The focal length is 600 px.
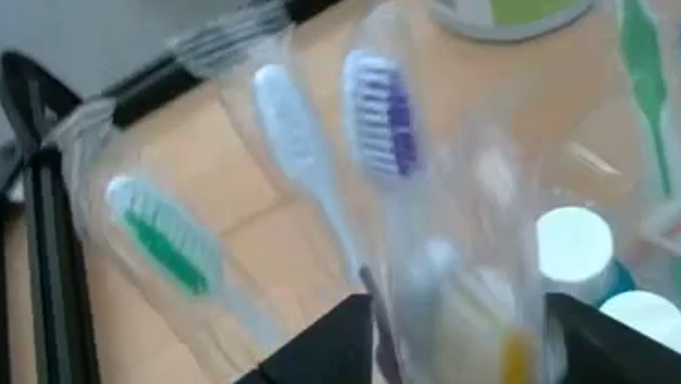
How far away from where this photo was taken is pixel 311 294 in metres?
0.292

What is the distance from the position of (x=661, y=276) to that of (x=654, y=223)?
2.4 cm

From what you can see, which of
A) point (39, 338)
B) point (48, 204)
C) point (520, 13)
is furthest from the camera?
point (48, 204)

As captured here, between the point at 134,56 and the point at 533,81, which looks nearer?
the point at 533,81

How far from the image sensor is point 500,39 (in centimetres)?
31.1

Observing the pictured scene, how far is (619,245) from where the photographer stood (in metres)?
0.241

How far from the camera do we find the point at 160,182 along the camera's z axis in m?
0.369

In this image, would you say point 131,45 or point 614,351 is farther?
point 131,45

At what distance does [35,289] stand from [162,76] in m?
0.146

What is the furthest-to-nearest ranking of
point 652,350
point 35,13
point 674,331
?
point 35,13 → point 674,331 → point 652,350

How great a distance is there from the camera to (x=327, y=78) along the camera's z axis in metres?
0.355

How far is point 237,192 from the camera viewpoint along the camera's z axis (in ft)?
1.121

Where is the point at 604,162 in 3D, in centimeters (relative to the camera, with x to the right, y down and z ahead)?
(12.0, -1.3, 26.0)

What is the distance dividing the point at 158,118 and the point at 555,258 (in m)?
0.307

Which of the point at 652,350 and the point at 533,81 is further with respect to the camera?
the point at 533,81

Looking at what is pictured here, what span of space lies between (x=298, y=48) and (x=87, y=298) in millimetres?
191

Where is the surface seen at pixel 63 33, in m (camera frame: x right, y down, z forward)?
(-0.969, -0.555, 2.210)

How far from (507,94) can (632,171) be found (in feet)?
0.247

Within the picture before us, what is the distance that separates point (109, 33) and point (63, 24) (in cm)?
26.4

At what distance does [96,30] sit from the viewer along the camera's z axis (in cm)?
213.3

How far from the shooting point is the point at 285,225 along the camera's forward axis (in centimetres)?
31.7

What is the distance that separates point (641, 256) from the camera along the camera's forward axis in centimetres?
23.5

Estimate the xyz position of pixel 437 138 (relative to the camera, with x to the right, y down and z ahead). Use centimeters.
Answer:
(5.0, -2.7, 30.2)
